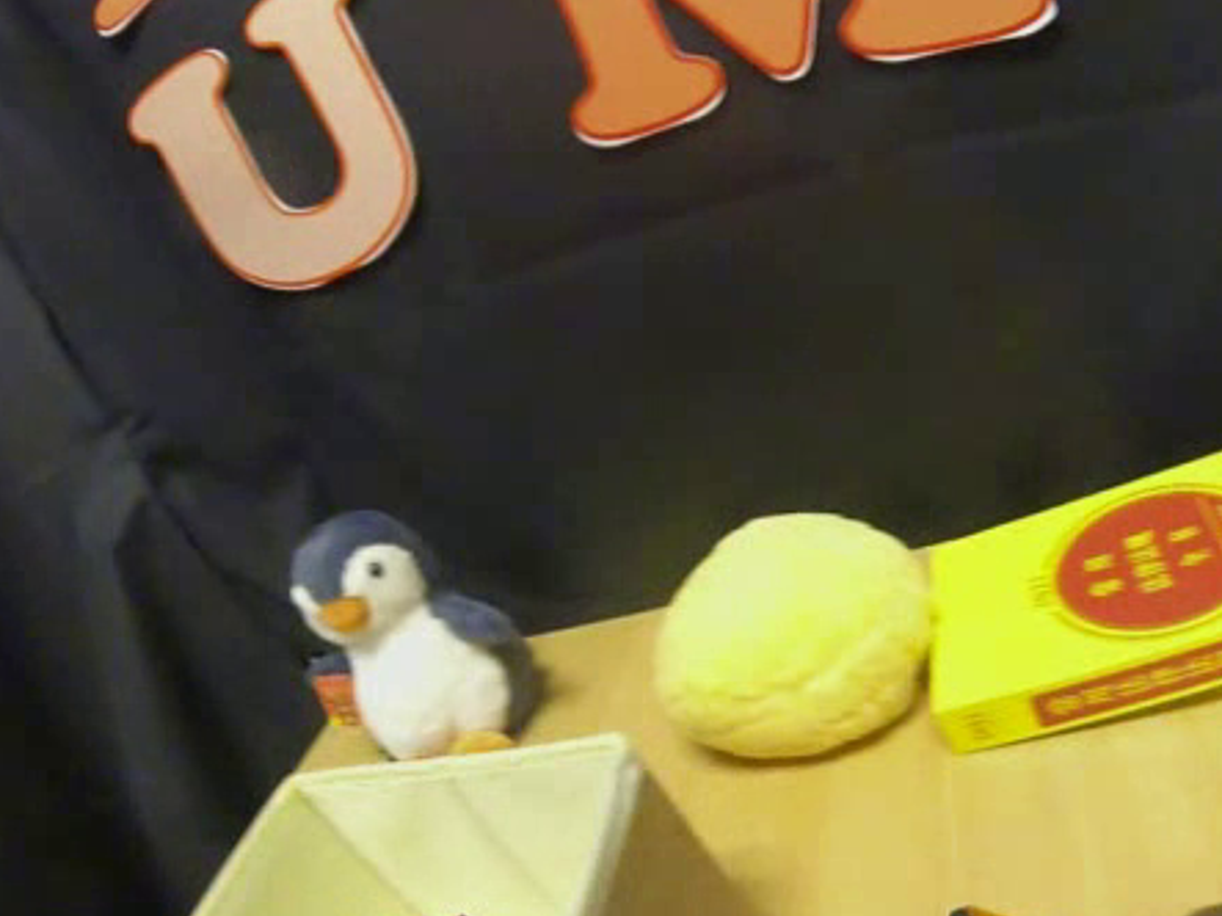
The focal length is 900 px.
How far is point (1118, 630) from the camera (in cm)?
44.4
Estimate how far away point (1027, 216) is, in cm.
57.9
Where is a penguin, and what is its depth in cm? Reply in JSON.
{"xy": [448, 674], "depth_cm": 59.5}
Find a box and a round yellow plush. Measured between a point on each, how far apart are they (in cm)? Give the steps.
Box: at (533, 840), depth ≈ 37.2 cm
Round yellow plush: at (790, 655), depth ≈ 46.6 cm
Gap in the image plane ≈ 14.5 cm
Depth gap = 46.6 − 37.2 = 9.4 cm
Straight-line distance = √(gap in the image plane² + depth gap²) = √(14.5² + 9.4²) = 17.3 cm
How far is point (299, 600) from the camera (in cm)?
57.2
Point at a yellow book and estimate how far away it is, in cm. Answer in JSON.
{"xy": [1195, 578], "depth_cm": 44.6}
